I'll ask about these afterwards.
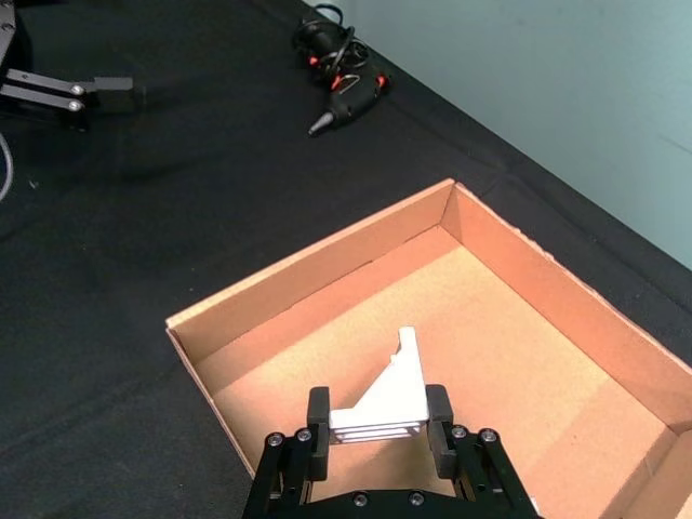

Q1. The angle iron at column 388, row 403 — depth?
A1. roughly 150 millimeters

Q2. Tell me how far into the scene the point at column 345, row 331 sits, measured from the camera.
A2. roughly 252 millimeters

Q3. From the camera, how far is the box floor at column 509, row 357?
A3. roughly 254 millimeters

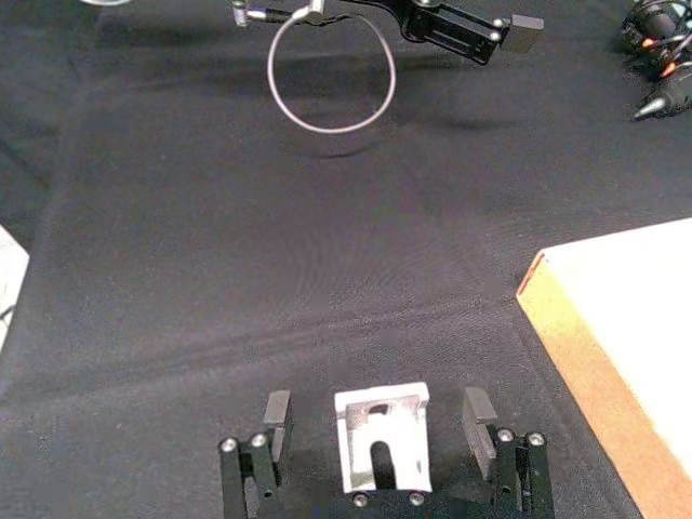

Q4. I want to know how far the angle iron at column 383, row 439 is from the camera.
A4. roughly 184 millimeters

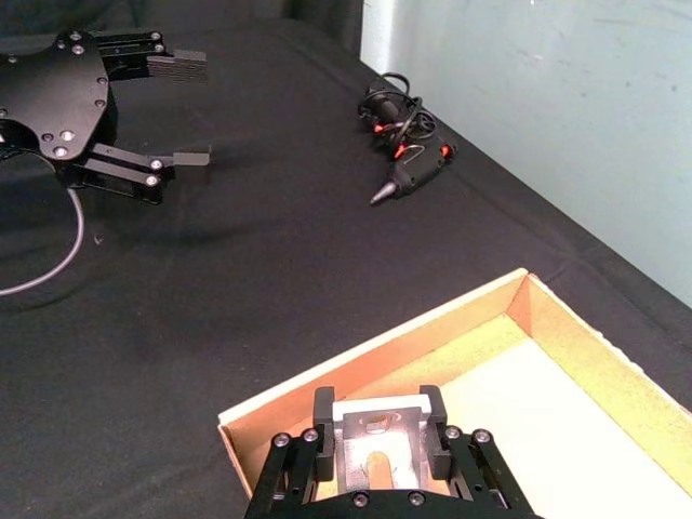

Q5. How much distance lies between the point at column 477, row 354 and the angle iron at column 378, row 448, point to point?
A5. roughly 137 millimeters

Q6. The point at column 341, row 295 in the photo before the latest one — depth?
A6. roughly 235 millimeters

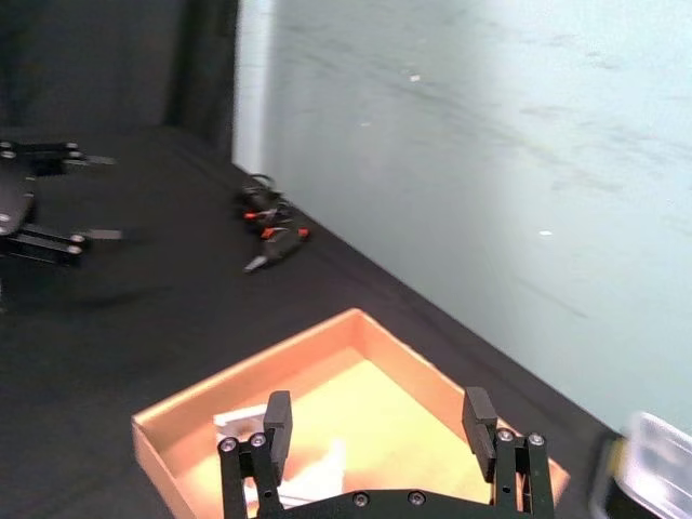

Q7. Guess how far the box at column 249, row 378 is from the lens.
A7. roughly 312 millimeters

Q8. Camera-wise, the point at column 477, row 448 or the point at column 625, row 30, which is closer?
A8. the point at column 477, row 448

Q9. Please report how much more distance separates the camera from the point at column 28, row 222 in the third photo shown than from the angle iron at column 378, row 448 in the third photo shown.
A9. roughly 156 millimeters

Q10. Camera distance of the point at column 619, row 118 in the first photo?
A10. roughly 559 millimeters

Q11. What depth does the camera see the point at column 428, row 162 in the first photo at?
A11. roughly 364 millimeters

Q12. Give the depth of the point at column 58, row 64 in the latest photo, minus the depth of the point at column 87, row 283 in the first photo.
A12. 425 millimeters

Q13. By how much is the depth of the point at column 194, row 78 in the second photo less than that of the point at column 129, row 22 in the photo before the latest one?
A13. 270 millimeters

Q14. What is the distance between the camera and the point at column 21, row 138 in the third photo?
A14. roughly 215 millimeters

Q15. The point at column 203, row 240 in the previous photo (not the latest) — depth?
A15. roughly 316 millimeters

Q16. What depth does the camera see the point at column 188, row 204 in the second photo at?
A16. roughly 275 millimeters

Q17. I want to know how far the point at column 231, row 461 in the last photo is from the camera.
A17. roughly 129 millimeters

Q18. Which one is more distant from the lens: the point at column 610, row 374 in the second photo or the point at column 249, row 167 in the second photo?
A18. the point at column 249, row 167 in the second photo

